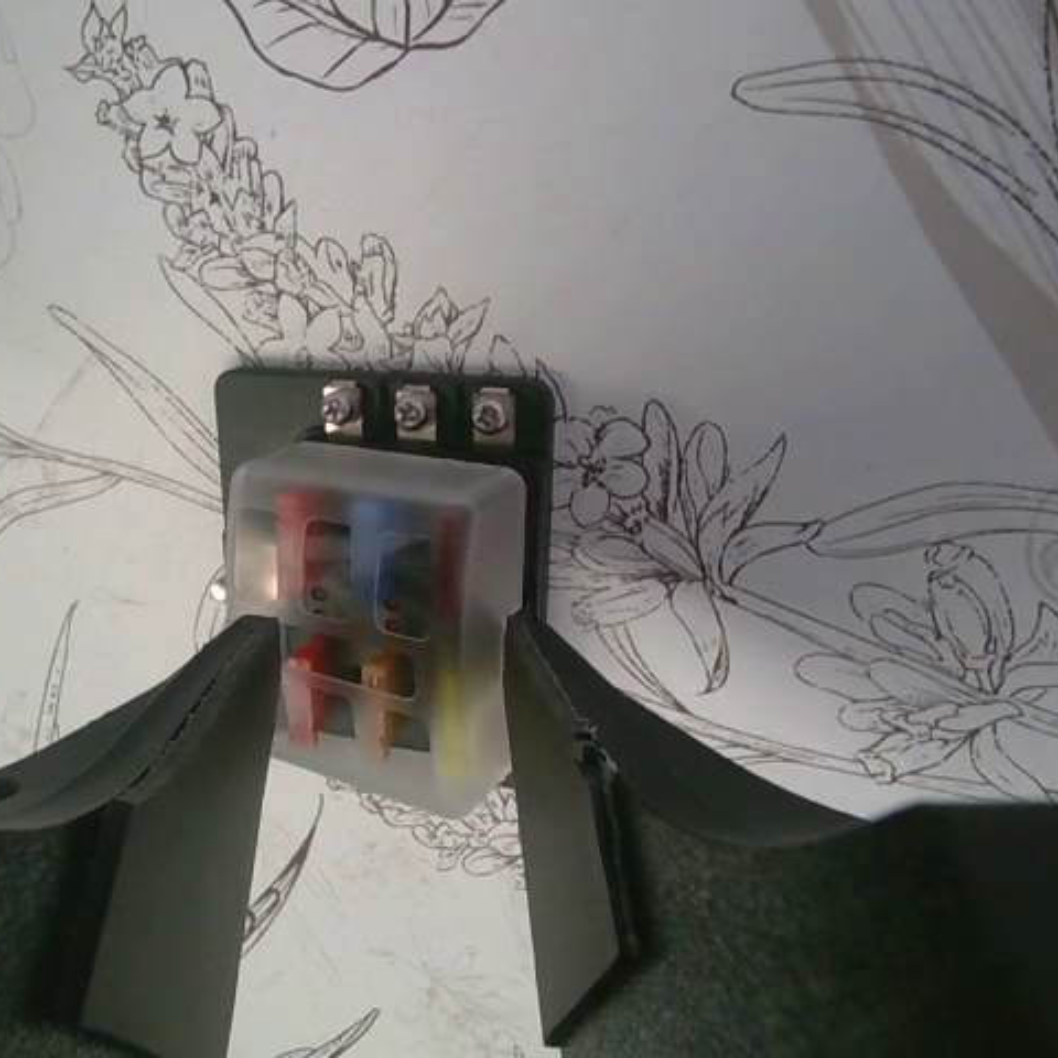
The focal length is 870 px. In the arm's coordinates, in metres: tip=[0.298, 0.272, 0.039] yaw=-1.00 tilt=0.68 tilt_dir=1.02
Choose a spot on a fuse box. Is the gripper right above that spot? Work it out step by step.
Fuse box: at (382, 556)
Spot straight below the gripper: (372, 634)
Offset right in the picture: about 0.002 m
Offset up in the picture: about 0.014 m
Picture right, in the arm's axes = (cos(yaw), sin(yaw)) = (cos(-1.00), sin(-1.00)) = (0.540, -0.841)
Picture up, in the arm's axes = (-sin(yaw), cos(yaw)) = (0.841, 0.540)
Move = offset right * picture right + offset up * picture up = 0.002 * (0.540, -0.841) + 0.014 * (0.841, 0.540) = (0.013, 0.006) m
Goal = tip + move = (0.298, 0.272) + (0.013, 0.006) = (0.311, 0.278) m
Length of the move = sqrt(0.013^2 + 0.006^2) = 0.014 m
Lined up (within 0.02 m)? 0.014 < 0.02, so yes
